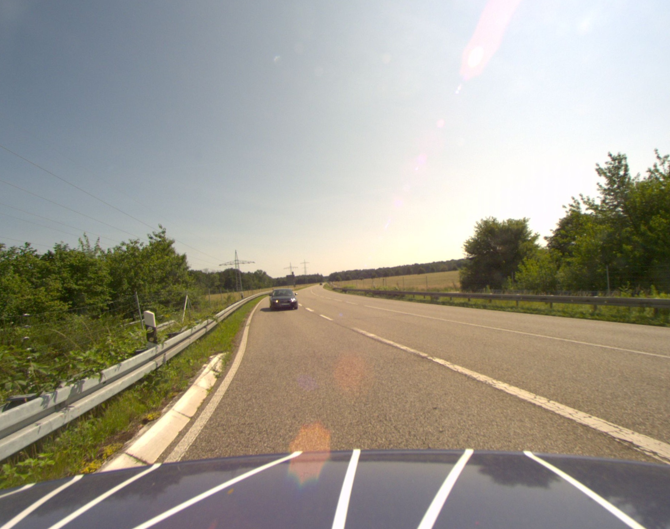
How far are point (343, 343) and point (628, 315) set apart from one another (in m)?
10.5

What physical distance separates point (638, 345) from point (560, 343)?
1.64 meters

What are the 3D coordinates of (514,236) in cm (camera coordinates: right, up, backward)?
(1606, 248, -2880)

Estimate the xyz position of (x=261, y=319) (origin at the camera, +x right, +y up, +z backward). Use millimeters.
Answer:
(-3703, -2869, -17254)

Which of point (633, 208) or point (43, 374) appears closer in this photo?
point (43, 374)

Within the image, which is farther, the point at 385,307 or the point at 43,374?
the point at 385,307

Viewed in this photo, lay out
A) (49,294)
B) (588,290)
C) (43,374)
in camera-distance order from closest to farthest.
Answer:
(43,374), (49,294), (588,290)

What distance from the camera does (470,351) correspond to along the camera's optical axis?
774 centimetres

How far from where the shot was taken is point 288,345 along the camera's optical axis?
9.20 m

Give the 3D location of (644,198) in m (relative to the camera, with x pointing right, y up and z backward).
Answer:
(16.30, 3.43, -16.62)

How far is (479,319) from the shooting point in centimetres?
1392

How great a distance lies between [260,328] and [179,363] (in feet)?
24.1

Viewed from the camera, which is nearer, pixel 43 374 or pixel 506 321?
pixel 43 374

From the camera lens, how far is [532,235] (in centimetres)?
2922

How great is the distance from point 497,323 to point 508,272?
17.6 metres

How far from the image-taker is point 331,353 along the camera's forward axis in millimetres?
7870

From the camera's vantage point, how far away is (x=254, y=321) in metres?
16.4

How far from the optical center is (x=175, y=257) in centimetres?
2230

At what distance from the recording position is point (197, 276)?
25.8 metres

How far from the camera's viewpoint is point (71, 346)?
933 centimetres

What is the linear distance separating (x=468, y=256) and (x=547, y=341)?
25098 mm

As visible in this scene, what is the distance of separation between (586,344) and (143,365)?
9.61 meters

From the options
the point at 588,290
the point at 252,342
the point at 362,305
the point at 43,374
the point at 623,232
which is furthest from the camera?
the point at 362,305
